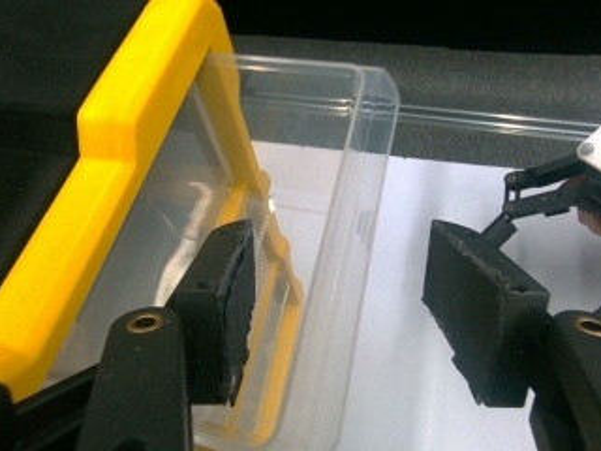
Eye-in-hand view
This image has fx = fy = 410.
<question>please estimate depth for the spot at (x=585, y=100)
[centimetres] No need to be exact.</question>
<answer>130 cm</answer>
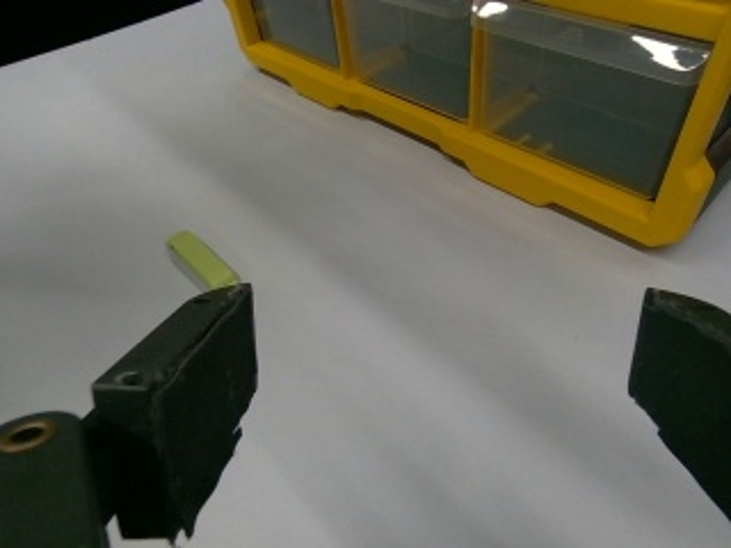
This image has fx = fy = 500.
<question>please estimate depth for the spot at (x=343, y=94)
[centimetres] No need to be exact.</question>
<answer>38 cm</answer>
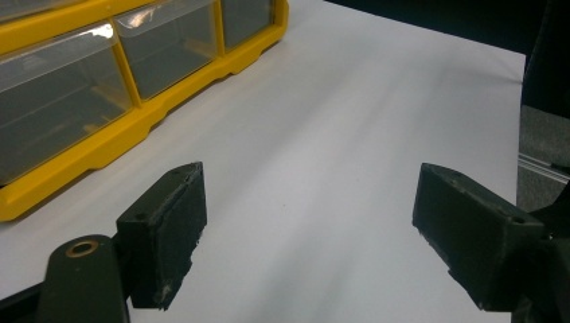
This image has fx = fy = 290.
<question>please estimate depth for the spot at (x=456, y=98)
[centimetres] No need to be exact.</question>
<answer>37 cm</answer>
